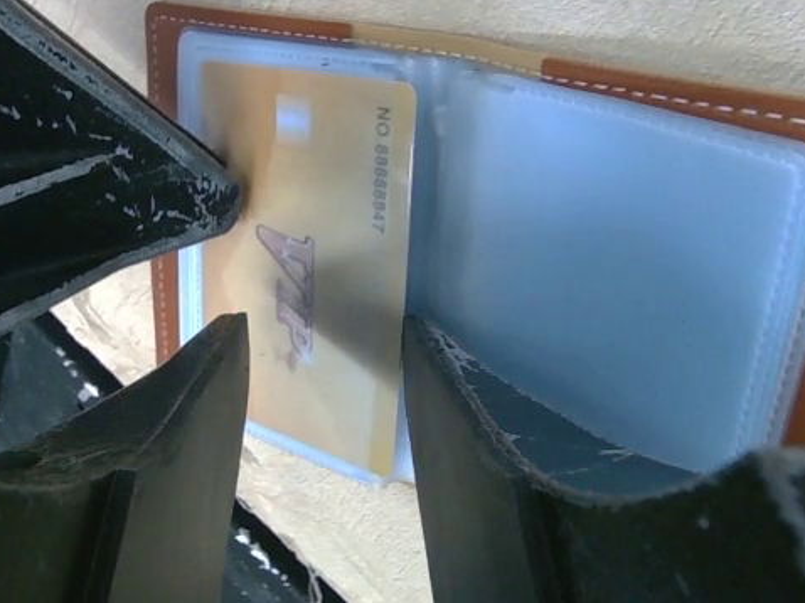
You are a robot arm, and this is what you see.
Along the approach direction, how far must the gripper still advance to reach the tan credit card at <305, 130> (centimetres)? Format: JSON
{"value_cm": 3.0}
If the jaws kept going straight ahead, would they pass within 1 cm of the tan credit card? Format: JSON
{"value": false}
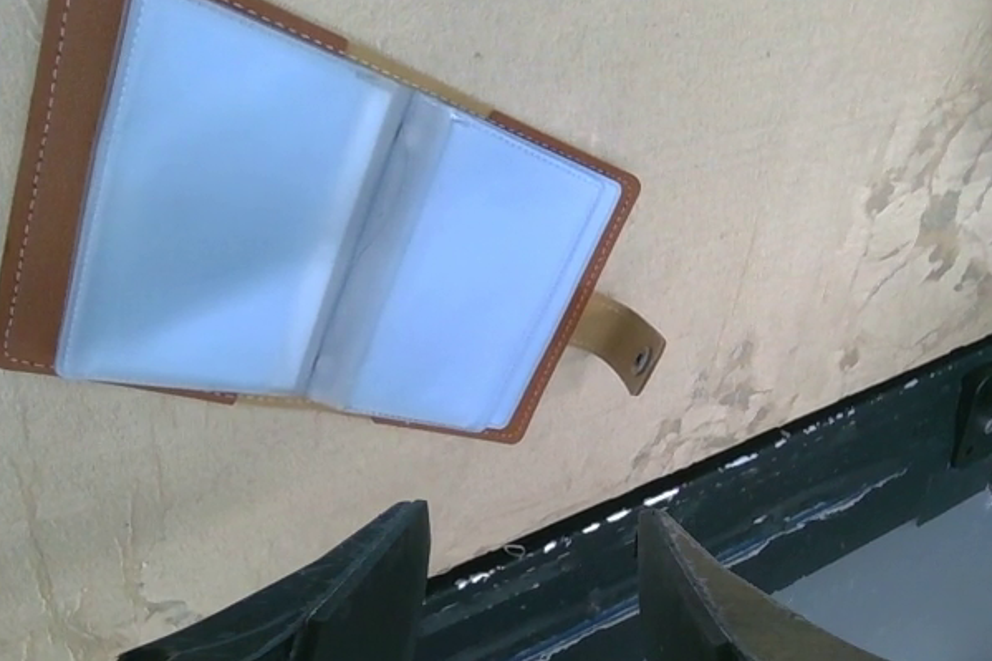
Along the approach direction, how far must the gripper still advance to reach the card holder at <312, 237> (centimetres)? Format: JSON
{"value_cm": 7.8}
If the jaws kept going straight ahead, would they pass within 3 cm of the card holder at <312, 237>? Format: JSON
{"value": false}
